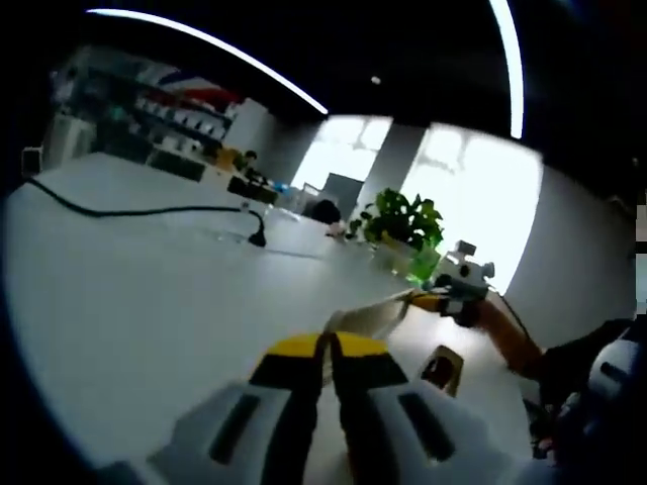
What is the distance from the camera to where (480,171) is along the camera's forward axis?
6.411 feet

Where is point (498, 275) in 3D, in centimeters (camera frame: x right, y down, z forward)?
(182.5, 39.2, 171.0)

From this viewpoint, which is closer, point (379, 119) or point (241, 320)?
point (241, 320)

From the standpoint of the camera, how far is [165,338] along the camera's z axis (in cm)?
10.5

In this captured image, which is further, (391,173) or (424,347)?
(391,173)

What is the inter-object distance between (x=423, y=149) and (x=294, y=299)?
9.470 ft

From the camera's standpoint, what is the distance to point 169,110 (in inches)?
106.18

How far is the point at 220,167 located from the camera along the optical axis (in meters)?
2.334

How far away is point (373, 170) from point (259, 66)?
8.182ft

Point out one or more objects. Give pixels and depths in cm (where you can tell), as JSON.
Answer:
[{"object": "lid", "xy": [369, 316], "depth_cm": 18.7}, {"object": "potted plant", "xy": [404, 218], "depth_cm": 89.0}, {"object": "cable", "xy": [255, 240]}]

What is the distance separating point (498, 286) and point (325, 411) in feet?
7.995

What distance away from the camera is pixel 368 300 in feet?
1.284

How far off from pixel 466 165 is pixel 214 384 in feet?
9.289

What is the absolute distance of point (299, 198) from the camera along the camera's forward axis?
5.405 ft

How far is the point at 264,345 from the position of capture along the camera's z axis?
0.163m

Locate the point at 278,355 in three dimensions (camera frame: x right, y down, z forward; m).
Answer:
(-0.025, 0.056, 0.089)

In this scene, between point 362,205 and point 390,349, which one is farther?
point 362,205

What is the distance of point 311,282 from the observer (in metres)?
0.355
